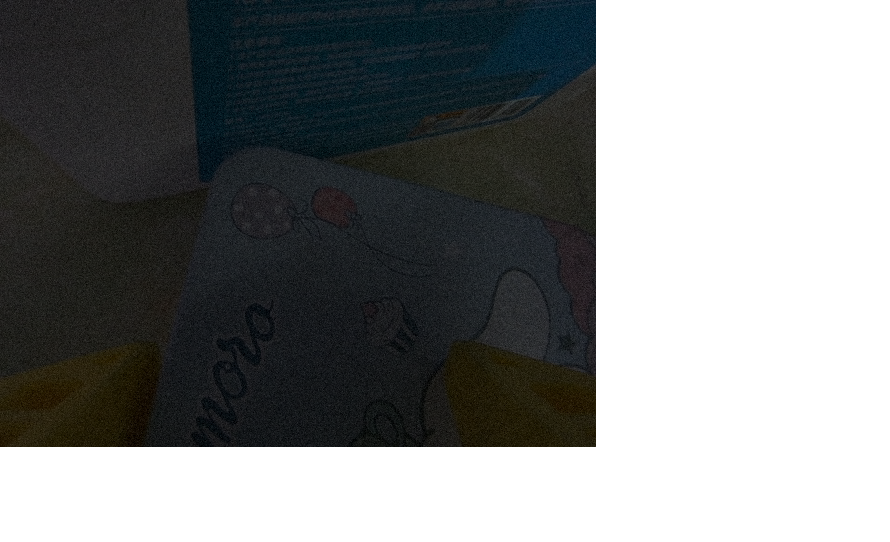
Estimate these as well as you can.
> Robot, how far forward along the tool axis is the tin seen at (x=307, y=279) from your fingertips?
around 0.6 cm
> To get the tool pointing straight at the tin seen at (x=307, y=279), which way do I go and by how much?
right by 0.1 cm and up by 1.4 cm
